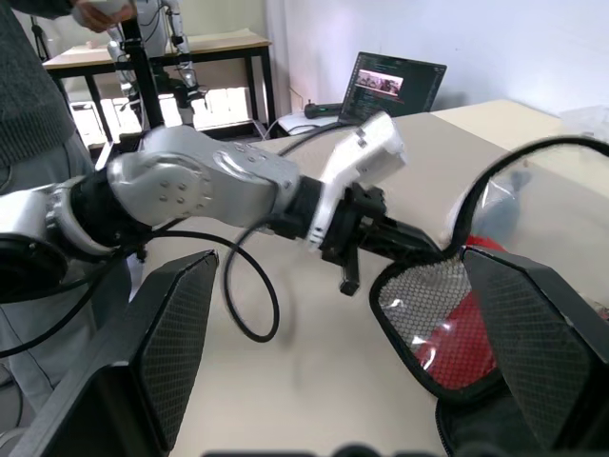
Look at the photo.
closest between the spot at pixel (144, 301) and the person at (38, 95) = the spot at pixel (144, 301)
closer: the spot at pixel (389, 69) or the spot at pixel (141, 156) = the spot at pixel (141, 156)
camera range to the spot at pixel (226, 156) = 258 millimetres
Euclidean distance the spot at pixel (271, 360) to the spot at pixel (226, 156) = 159 millimetres
viewer distance to the spot at pixel (369, 196) = 275 millimetres
distance from the spot at pixel (28, 200) to the person at (38, 95) = 414 millimetres
